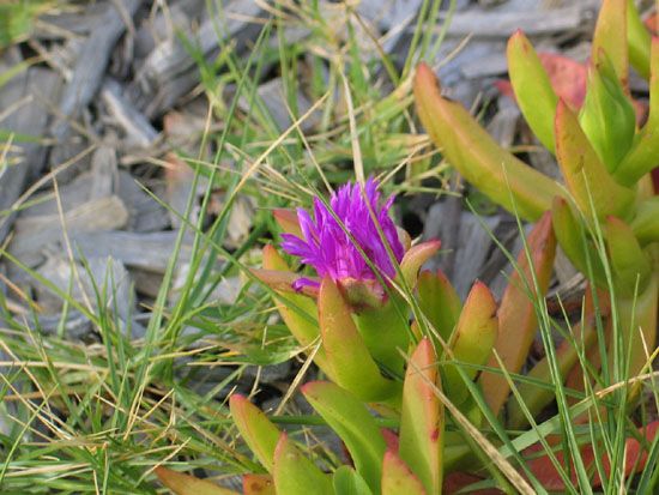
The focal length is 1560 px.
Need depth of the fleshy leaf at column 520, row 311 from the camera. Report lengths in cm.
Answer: 59.5 centimetres.
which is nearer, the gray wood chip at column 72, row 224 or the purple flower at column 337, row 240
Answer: It's the purple flower.
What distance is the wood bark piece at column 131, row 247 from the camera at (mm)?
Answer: Roughly 748 millimetres from the viewpoint.
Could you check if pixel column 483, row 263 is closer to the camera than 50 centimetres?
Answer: no
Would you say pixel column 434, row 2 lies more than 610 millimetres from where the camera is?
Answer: yes
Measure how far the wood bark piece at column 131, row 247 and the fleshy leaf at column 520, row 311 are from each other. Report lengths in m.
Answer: I get 0.228 metres.
